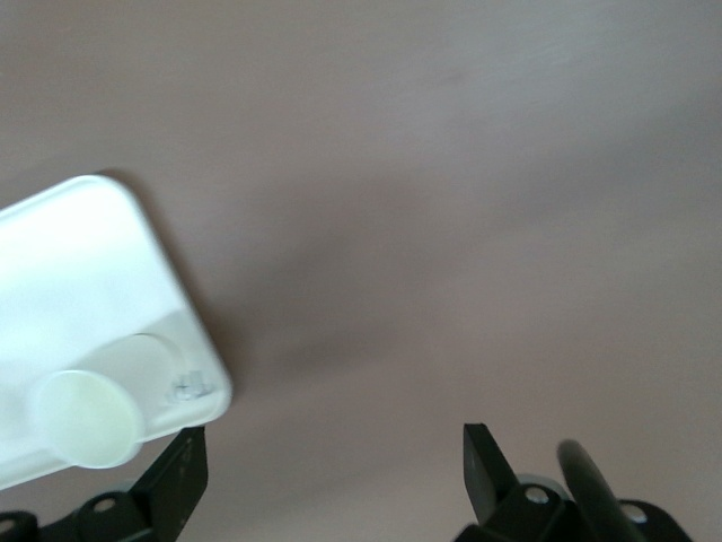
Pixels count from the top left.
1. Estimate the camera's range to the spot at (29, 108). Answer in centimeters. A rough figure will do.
I'd say 32 centimeters.
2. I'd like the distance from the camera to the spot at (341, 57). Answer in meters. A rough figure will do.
That's 0.30 meters.
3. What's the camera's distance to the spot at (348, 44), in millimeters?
296 millimeters from the camera.
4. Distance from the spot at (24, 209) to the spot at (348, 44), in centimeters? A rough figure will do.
Approximately 27 centimeters.
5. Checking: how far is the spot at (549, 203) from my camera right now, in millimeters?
That's 317 millimeters.
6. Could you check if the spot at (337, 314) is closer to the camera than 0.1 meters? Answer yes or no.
no
